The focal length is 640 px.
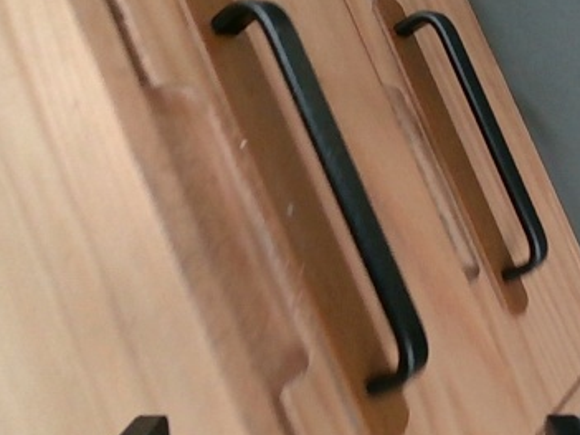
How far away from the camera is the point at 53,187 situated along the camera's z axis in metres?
0.263

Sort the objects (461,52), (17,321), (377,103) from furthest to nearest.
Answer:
(461,52), (377,103), (17,321)

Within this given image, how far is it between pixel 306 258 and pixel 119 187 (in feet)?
0.246

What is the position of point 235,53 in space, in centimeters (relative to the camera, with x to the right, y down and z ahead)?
(-2.2, -6.9, 27.4)

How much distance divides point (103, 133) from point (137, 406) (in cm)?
10.4

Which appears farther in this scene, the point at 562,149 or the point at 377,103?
the point at 562,149

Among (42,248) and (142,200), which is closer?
(142,200)

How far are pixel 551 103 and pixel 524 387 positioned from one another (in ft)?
0.731

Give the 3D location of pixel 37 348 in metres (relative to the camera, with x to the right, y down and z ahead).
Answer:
(-0.108, 0.057, 0.297)

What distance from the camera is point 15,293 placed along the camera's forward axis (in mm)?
299

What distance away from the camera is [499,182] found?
401 millimetres

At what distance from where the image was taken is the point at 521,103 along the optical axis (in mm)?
472

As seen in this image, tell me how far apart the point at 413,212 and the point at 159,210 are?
147mm

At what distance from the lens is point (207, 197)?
0.802ft

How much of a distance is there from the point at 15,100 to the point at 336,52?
0.494 feet

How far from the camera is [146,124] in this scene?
23.8 cm

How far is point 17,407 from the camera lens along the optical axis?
320mm

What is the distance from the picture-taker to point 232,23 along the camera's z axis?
0.872ft

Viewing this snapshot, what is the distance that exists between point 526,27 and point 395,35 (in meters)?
0.140

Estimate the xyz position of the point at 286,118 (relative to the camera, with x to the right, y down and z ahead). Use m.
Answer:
(-0.001, -0.043, 0.282)

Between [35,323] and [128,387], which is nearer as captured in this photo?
[128,387]

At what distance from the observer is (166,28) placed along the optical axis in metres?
0.257

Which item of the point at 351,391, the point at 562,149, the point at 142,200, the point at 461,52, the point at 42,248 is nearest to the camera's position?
the point at 142,200
